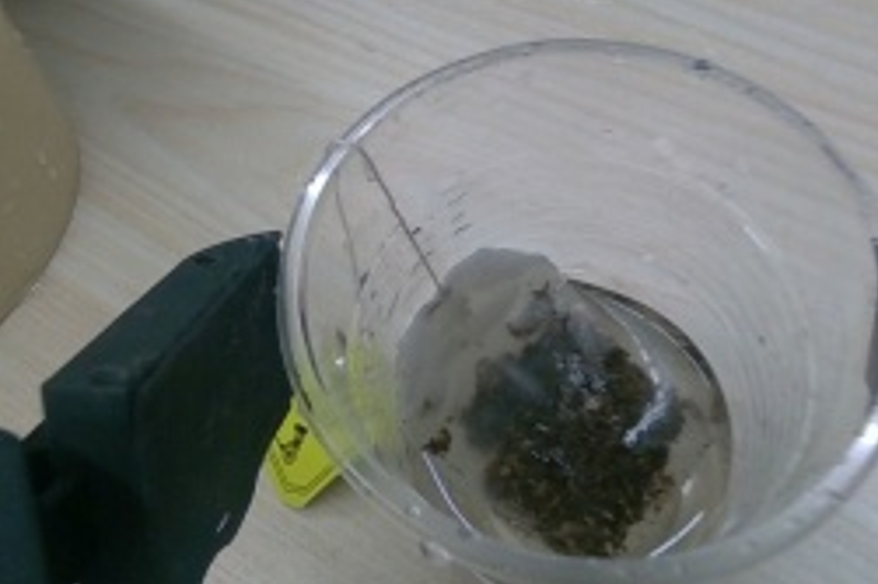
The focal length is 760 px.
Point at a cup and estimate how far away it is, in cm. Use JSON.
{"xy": [589, 169], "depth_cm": 10.8}
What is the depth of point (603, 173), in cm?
10.8
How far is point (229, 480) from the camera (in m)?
0.08
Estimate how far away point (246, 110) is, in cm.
23.2
